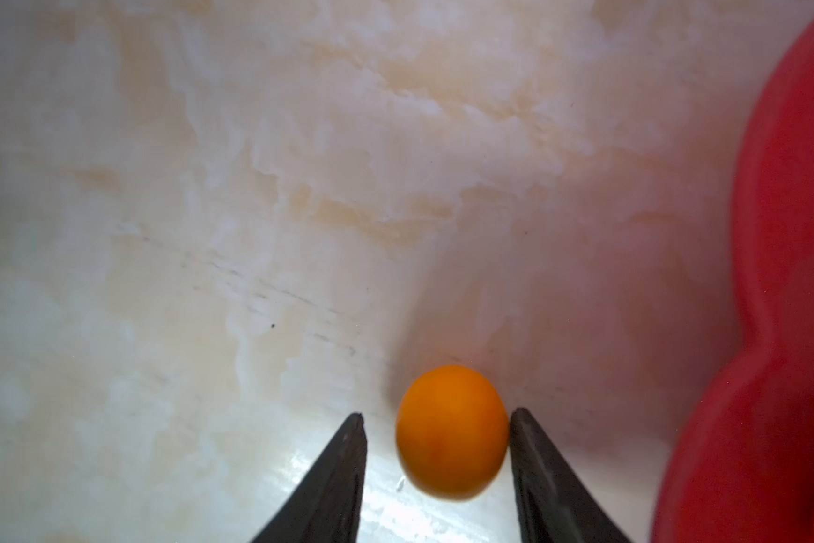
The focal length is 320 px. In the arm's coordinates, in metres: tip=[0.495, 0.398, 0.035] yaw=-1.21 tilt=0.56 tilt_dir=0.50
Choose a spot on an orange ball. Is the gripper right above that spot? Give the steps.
Orange ball: pixel (452, 431)
Going straight down, the gripper lands at: (434, 428)
Error right in the picture ≈ 0.006 m
Error up in the picture ≈ 0.004 m
Picture right, in the arm's axes = (cos(yaw), sin(yaw)) = (cos(-1.21), sin(-1.21)) = (0.353, -0.936)
Picture up, in the arm's axes = (-sin(yaw), cos(yaw)) = (0.936, 0.353)
Move = error right × picture right + error up × picture up = 0.006 × (0.353, -0.936) + 0.004 × (0.936, 0.353) = (0.006, -0.004) m
New position = tip + move = (0.495, 0.398) + (0.006, -0.004) = (0.501, 0.394) m
Length of the move = √(0.006² + (-0.004)²) = 0.007 m
Lined up (within 0.02 m)? 0.007 < 0.02, so yes
